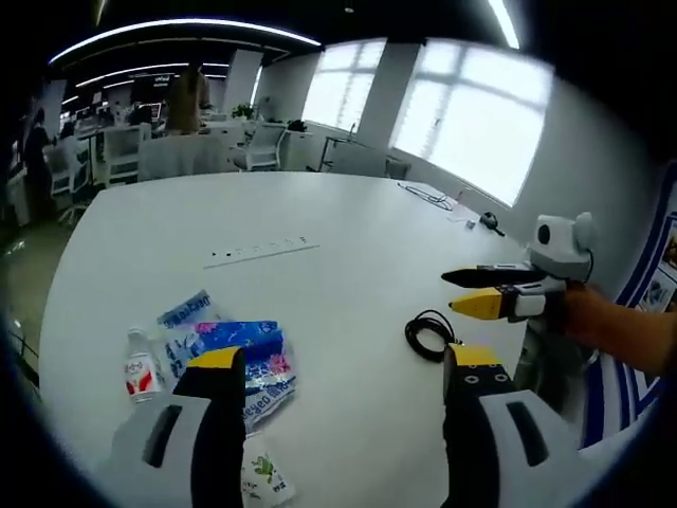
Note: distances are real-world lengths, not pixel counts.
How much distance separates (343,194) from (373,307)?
25.47 inches

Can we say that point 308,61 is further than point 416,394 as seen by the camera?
Yes

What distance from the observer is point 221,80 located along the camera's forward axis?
3.697m

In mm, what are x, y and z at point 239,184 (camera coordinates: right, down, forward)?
(-406, -260, 766)

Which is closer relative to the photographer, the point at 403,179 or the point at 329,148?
the point at 403,179

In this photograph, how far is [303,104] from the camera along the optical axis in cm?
390.0

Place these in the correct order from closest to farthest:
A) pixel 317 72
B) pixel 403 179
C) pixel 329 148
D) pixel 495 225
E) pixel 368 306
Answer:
pixel 368 306 < pixel 495 225 < pixel 403 179 < pixel 329 148 < pixel 317 72

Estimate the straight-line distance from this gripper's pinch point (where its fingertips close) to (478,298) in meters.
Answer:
0.134

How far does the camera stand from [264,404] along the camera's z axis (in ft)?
0.686

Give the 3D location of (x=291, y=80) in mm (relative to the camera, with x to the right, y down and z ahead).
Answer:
(-1263, -4046, 4026)

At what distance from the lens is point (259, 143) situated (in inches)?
83.19

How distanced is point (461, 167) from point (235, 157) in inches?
100.47

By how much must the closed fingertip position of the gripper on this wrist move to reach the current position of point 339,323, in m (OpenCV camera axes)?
(-0.008, 0.075, 0.255)

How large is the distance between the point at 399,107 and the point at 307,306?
2.949m

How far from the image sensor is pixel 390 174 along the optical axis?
8.064 feet

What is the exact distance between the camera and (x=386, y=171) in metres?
2.330

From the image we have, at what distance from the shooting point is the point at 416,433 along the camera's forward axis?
0.754ft

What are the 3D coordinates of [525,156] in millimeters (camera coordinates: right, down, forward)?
(1793, -955, 1517)

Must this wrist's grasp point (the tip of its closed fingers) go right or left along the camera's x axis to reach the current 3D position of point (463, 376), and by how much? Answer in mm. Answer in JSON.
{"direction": "right", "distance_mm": 53}

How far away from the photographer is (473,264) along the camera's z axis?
75.6 centimetres

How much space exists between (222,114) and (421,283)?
14.530 feet

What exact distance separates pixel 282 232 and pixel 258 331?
32.9 centimetres

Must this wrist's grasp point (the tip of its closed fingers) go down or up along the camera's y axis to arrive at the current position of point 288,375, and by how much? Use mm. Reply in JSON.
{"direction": "down", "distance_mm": 112}

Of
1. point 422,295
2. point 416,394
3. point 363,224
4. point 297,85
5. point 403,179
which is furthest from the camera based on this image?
point 297,85

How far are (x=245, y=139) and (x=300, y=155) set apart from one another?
3.237ft

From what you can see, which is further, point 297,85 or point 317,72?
point 297,85

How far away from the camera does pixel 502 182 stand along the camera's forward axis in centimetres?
178.5
